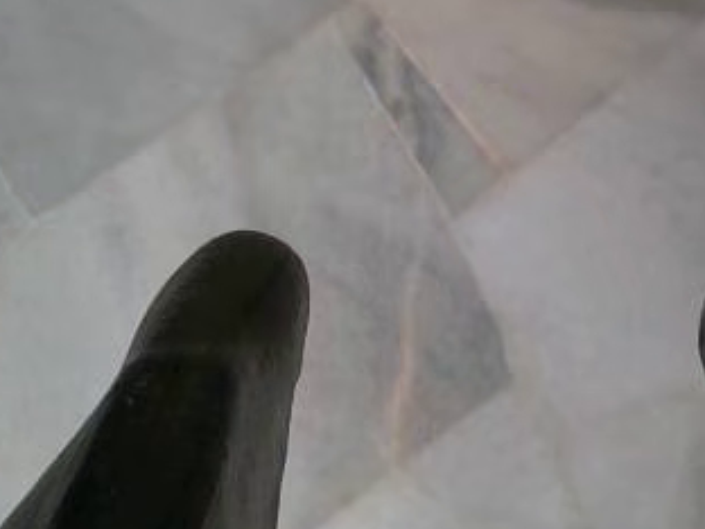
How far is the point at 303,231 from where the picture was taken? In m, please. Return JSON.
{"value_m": 0.74}

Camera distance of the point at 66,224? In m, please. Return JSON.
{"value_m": 0.78}

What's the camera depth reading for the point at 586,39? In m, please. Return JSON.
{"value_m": 0.74}

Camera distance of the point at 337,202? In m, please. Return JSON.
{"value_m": 0.74}

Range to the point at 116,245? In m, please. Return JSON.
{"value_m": 0.77}

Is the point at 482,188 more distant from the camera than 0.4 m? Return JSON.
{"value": true}

